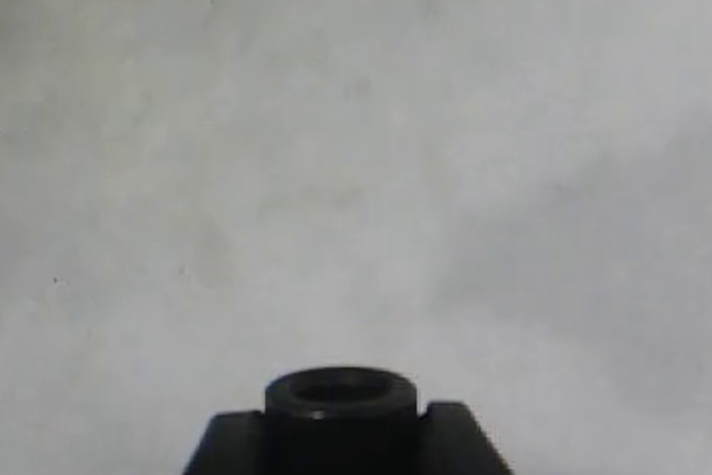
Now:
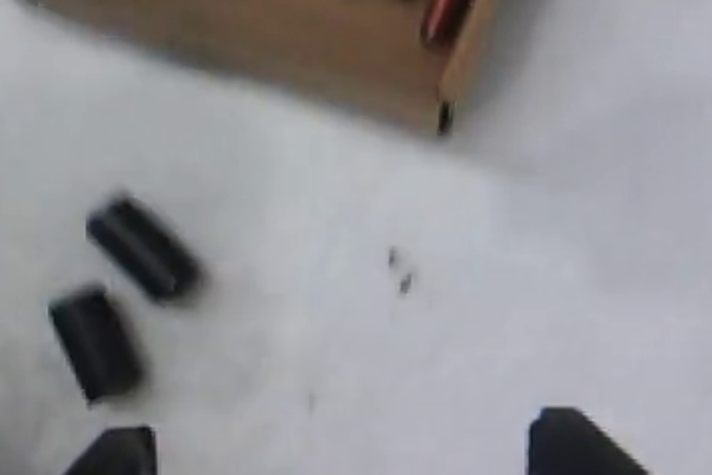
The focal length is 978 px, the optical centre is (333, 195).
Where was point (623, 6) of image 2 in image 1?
out of view
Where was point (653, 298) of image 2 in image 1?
out of view
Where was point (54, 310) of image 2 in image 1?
out of view
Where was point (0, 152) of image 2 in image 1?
out of view
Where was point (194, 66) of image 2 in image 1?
out of view
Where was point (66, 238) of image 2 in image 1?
out of view
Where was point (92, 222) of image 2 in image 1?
out of view
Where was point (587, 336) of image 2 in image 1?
out of view
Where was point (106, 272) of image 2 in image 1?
out of view
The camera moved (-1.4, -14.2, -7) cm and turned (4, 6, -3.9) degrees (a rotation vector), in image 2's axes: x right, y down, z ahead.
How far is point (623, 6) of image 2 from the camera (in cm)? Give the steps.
Same point in image 1: out of view, so can't triangulate
Estimated depth ≈ 29.9 cm
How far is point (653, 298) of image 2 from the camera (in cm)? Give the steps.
Same point in image 1: out of view, so can't triangulate
Estimated depth ≈ 28.4 cm
